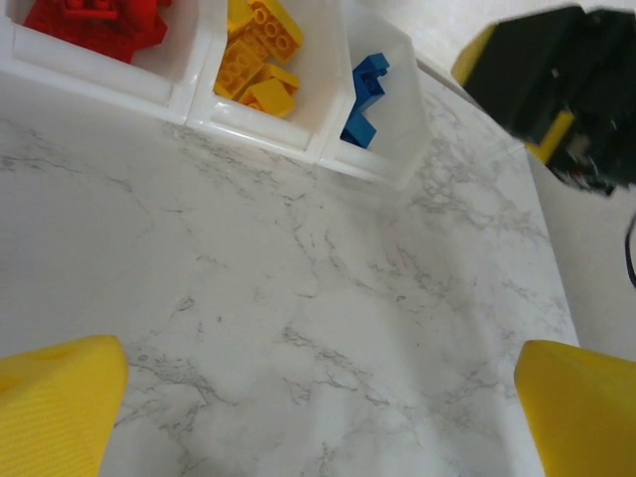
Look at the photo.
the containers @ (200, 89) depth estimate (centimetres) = 28.2
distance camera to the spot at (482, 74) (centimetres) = 20.3
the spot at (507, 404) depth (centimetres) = 45.6
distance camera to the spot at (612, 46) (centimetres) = 17.2
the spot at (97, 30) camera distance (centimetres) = 27.7
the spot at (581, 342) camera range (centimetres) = 66.9
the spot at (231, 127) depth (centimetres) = 30.8
